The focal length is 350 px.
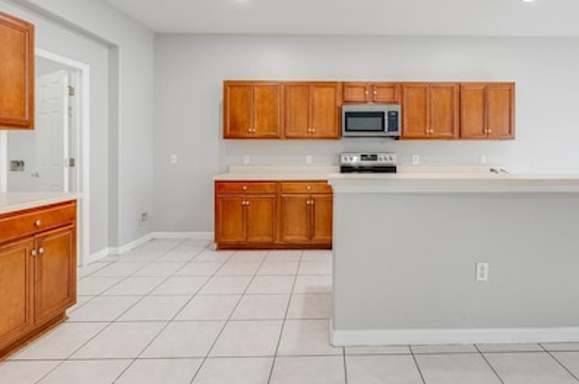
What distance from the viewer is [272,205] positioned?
4560 millimetres

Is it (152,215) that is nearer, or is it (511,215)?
(511,215)

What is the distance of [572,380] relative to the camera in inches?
74.3

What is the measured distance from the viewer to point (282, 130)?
15.5ft

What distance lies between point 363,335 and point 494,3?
11.7 feet

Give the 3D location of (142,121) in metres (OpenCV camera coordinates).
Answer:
(-1.89, -0.96, 4.88)

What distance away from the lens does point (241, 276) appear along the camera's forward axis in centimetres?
374

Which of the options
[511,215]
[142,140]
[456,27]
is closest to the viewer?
[511,215]

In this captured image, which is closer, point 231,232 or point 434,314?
point 434,314

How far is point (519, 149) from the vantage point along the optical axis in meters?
4.63

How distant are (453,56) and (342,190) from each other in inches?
141

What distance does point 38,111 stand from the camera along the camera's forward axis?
426 centimetres

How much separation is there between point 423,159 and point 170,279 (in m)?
3.44

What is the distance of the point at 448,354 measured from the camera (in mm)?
2210

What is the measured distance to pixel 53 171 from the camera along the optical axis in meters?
4.21

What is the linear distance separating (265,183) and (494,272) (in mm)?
2877

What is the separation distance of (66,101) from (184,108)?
1404 millimetres

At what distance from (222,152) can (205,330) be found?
2857 millimetres

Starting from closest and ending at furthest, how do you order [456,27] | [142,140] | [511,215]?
[511,215]
[456,27]
[142,140]

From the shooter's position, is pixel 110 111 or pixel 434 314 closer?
pixel 434 314

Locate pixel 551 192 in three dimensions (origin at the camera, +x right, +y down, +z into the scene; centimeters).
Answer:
(171, 0, 212)

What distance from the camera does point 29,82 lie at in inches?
109

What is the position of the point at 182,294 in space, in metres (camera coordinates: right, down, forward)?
(-0.89, 0.85, 3.35)
